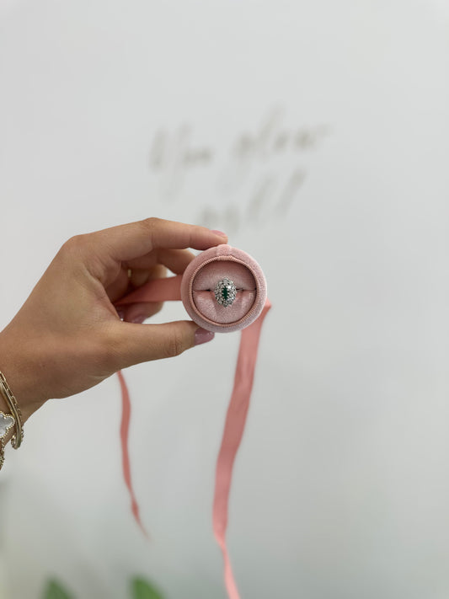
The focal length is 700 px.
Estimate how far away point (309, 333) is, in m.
0.577
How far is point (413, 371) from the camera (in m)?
0.569
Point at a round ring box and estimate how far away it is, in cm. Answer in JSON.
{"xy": [209, 289], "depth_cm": 41.3}
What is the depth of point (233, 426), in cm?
46.9
